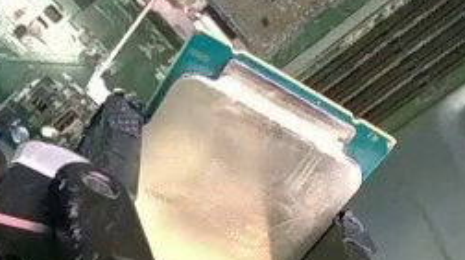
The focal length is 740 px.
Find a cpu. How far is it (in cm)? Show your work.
Pixel: (246, 177)
Edge pixels: (144, 123), (326, 230)
Size in pixels = √((326 − 144)² + (230 − 123)²) = 211 px
Real size ≈ 4.3 cm
Depth = focal length × real size / size in pixels = 740 × 4.3 / 211 = 15.1 cm
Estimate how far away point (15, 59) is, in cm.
31.7
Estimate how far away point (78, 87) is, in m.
0.324
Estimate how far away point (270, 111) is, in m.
0.140
